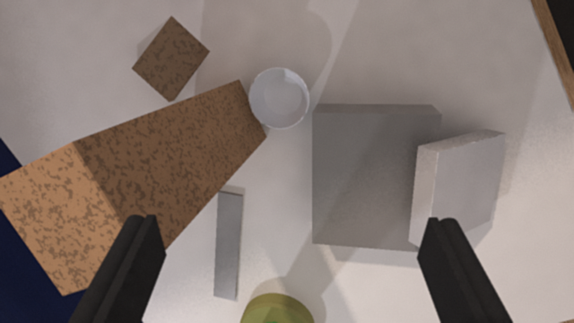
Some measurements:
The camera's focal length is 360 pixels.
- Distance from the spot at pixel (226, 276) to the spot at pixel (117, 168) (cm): 29.4 centimeters
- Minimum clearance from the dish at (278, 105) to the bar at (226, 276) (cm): 9.2 centimeters
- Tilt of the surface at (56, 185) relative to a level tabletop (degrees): 0°
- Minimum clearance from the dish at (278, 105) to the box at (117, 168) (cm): 0.5 centimeters
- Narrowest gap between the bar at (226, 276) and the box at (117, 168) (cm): 4.0 centimeters
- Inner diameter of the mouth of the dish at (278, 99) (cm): 5.4 centimeters
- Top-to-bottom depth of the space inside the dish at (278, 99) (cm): 2.0 centimeters
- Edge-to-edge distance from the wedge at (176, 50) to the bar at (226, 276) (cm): 10.6 centimeters
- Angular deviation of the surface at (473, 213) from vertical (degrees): 48°
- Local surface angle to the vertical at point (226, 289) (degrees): 90°
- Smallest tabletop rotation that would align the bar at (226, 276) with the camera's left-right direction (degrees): 84°
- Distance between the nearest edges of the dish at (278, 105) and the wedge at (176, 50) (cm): 5.8 centimeters
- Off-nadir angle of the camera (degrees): 22°
